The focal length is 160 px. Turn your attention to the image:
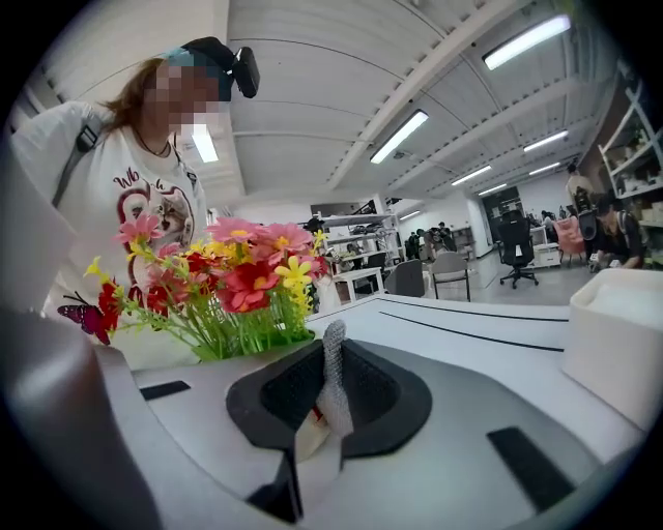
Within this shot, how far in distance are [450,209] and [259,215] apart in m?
8.163

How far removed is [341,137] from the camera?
2.128 m

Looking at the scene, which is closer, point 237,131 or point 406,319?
point 406,319

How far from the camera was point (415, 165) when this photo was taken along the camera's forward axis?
3323 millimetres

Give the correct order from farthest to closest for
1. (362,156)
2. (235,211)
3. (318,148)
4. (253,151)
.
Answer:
1. (235,211)
2. (362,156)
3. (318,148)
4. (253,151)

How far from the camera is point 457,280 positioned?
6.051 feet

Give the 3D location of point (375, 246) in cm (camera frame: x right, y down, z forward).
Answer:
(179.0, -68.5, 646.5)

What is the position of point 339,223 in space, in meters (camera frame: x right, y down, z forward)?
(0.139, -0.936, 3.576)

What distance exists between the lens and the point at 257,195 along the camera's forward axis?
10.277ft

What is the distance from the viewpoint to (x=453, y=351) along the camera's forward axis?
0.521 ft

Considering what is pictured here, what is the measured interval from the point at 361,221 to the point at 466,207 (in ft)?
13.416

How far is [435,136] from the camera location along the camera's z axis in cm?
221.8

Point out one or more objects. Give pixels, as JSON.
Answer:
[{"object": "white block", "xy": [617, 348]}, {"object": "flowers", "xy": [224, 274]}]

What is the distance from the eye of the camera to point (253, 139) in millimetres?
1779

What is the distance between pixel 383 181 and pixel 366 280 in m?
2.981

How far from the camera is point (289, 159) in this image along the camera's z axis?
249.5cm

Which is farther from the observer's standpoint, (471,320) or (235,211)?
(235,211)

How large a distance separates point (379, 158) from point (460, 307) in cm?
288.9
